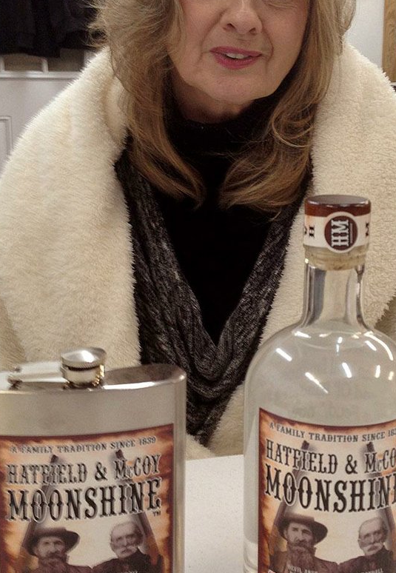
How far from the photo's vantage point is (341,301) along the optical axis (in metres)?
0.41

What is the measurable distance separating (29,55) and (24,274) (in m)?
2.48

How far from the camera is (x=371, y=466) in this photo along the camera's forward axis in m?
0.39

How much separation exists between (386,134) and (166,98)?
30cm

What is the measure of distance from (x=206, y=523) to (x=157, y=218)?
507 mm

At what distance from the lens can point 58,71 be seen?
3220 mm

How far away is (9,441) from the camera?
396mm

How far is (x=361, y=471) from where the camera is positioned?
15.3 inches

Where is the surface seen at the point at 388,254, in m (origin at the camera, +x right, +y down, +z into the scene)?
(0.22, -0.04, 0.89)

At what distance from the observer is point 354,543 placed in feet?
1.30

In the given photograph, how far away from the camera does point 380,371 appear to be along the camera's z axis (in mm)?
407

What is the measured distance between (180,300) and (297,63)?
1.13 ft

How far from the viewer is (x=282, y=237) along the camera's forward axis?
99 centimetres

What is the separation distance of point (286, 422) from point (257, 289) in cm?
58

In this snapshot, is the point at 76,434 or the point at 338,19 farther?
the point at 338,19

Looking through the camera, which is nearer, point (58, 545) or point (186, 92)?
point (58, 545)

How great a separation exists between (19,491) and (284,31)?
69 cm

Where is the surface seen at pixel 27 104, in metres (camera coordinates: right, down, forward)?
(-0.71, -0.76, 3.18)

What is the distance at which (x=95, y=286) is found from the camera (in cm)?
89

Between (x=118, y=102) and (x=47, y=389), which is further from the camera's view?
(x=118, y=102)

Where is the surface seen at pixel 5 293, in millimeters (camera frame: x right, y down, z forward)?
(-227, 8, 914)
